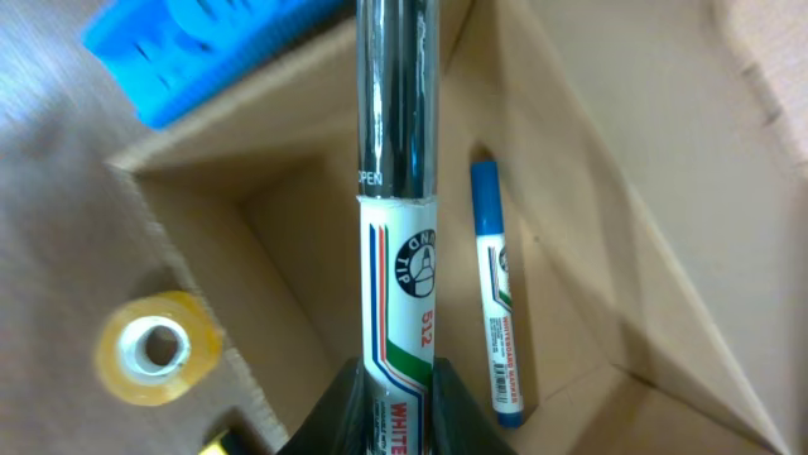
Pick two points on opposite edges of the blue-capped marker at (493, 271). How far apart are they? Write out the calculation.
Real size ≈ 14.0 cm
Edges: (481, 162), (510, 426)
Apparent size = √((510 - 481)² + (426 - 162)²) = 266 px
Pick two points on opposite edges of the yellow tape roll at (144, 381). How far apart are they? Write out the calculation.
Real size ≈ 5.2 cm
Edges: (122, 307), (188, 389)
Apparent size = √((188 - 122)² + (389 - 307)²) = 105 px
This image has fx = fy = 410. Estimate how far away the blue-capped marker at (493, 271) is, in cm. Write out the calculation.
Depth = focal length × real size / apparent size = 410 × 14.0 / 266 = 21.6 cm
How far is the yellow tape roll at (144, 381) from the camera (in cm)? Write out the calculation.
Depth = focal length × real size / apparent size = 410 × 5.2 / 105 = 20.3 cm
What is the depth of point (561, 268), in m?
0.22
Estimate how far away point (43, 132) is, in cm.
21.9
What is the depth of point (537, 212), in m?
0.20
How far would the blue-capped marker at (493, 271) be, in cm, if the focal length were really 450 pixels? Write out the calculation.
Depth = focal length × real size / apparent size = 450 × 14.0 / 266 = 23.7 cm
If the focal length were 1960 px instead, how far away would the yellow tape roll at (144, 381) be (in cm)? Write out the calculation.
Depth = focal length × real size / apparent size = 1960 × 5.2 / 105 = 97.1 cm
